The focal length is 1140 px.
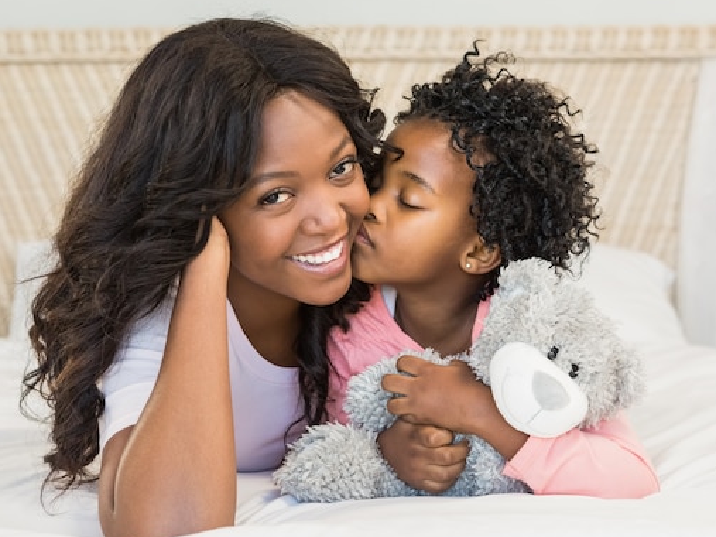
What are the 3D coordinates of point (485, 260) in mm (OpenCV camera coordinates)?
(156, -10, 1403)

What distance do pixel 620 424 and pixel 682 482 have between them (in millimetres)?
111

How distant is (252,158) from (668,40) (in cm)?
168

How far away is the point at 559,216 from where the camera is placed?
1357 millimetres

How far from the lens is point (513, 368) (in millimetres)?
1143

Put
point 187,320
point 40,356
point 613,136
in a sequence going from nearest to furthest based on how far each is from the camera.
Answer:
point 187,320 < point 40,356 < point 613,136

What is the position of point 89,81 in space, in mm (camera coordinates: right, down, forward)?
(-648, -452, 2746)

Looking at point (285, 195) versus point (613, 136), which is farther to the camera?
point (613, 136)

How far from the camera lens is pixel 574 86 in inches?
106

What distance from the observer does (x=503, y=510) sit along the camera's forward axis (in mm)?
1080

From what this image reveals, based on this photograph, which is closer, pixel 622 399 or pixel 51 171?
pixel 622 399

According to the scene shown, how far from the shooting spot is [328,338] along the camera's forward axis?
4.75 feet

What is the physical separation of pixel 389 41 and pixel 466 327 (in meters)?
1.36

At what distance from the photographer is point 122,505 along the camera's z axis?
110 centimetres

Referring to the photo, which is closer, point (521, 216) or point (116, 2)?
point (521, 216)

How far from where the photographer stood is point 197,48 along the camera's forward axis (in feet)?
4.15

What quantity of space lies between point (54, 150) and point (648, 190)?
1431 mm

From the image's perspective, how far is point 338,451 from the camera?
4.03ft

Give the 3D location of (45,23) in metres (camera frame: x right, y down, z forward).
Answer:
(-0.76, -0.60, 2.78)

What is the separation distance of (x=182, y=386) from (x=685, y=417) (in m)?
0.79

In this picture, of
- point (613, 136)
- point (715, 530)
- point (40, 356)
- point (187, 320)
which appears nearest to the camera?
point (715, 530)

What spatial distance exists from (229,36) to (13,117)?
5.39 feet

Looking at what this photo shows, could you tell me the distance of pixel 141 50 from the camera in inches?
106
